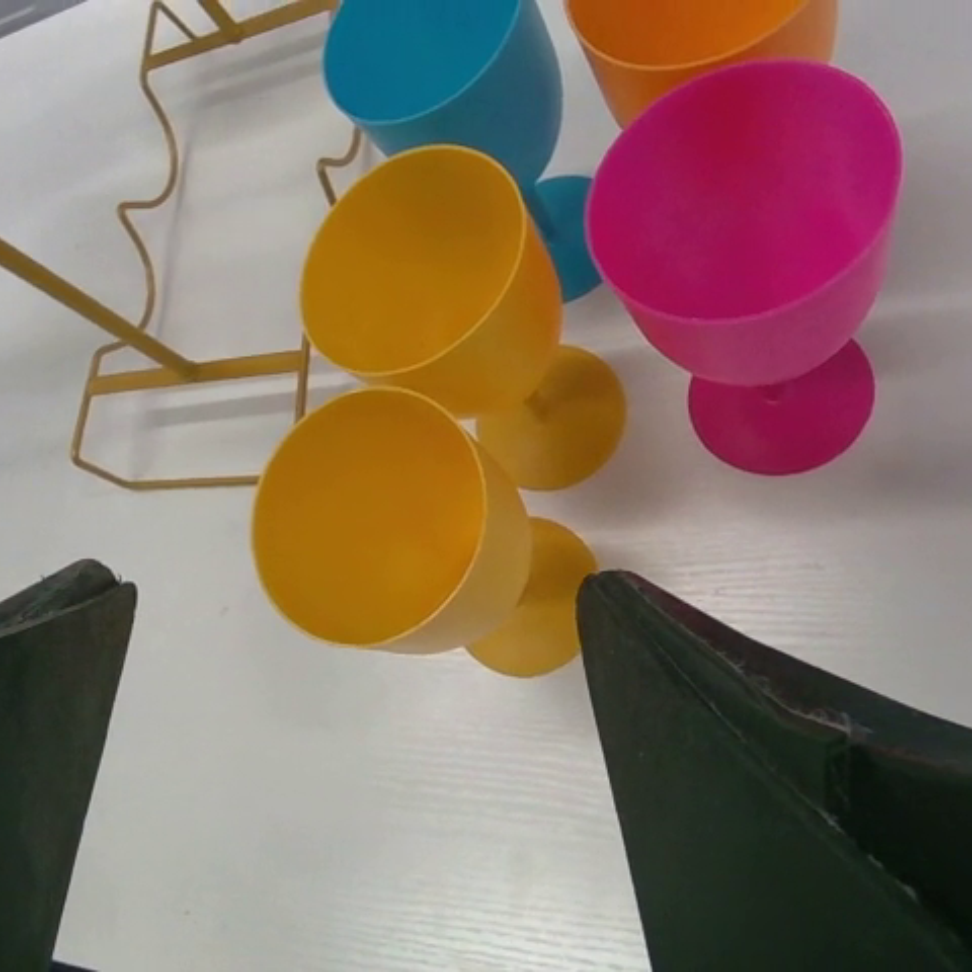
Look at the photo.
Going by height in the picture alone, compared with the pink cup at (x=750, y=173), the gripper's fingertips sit lower.
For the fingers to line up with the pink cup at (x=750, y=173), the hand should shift 12.8cm right.
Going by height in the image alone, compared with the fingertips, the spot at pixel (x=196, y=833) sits lower.
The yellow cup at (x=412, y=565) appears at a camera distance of 34.1cm.
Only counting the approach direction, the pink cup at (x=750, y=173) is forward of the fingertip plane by 18.0cm.
